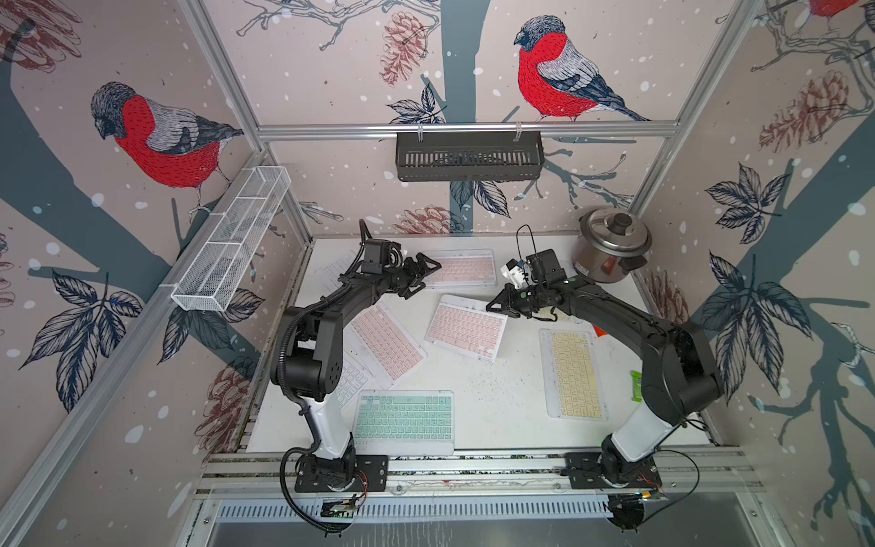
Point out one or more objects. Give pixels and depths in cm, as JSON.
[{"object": "green keyboard", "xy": [388, 422], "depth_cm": 82.1}, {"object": "steel rice cooker", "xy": [610, 244], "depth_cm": 95.4}, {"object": "black hanging wire basket", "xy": [516, 158], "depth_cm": 95.2}, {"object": "aluminium frame rail base", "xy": [717, 475], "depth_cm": 75.8}]
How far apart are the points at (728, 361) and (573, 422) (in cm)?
39.4
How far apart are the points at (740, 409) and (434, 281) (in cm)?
83.6
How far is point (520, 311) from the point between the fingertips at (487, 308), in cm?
10.3
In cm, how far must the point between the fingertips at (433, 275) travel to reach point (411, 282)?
10.6
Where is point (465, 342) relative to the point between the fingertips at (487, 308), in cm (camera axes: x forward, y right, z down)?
0.4, -6.0, 9.1
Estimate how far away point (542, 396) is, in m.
0.859
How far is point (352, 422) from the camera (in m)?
0.827
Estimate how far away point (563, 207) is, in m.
1.198
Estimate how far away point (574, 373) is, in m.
0.894
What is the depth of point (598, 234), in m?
0.965
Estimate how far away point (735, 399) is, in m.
0.782
